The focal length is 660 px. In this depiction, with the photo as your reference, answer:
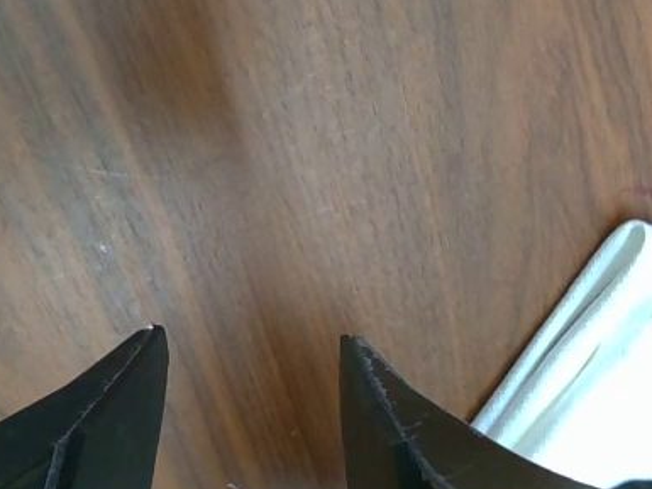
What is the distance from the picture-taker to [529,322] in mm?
258

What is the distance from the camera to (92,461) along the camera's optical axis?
9.1 centimetres

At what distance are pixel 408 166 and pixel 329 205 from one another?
0.03 m

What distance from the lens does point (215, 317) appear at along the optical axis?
0.23m

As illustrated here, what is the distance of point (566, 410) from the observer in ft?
0.90

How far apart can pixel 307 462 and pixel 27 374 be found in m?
0.11

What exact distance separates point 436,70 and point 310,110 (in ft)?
0.13

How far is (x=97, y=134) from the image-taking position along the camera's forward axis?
0.19m

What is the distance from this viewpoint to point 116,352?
5.04 inches

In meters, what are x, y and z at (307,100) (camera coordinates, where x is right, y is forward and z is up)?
(-0.006, 0.202, 0.044)

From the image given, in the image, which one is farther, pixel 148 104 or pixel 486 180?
pixel 486 180

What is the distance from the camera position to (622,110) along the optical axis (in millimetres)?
226

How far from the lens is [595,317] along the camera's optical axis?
254mm

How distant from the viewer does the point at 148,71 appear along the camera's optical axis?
0.619 feet

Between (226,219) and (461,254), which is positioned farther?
(461,254)

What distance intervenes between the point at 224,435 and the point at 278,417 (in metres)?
0.02

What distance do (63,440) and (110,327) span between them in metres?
0.14

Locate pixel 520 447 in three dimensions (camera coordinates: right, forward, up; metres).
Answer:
(0.080, 0.275, -0.083)

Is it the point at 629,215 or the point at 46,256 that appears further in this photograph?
the point at 629,215

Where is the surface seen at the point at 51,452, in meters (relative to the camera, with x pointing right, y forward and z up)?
(-0.035, 0.081, -0.026)

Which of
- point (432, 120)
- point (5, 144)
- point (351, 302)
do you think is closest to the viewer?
point (5, 144)

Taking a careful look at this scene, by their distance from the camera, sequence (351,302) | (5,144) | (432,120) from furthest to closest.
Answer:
(351,302) > (432,120) > (5,144)

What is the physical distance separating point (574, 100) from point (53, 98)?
0.16 m
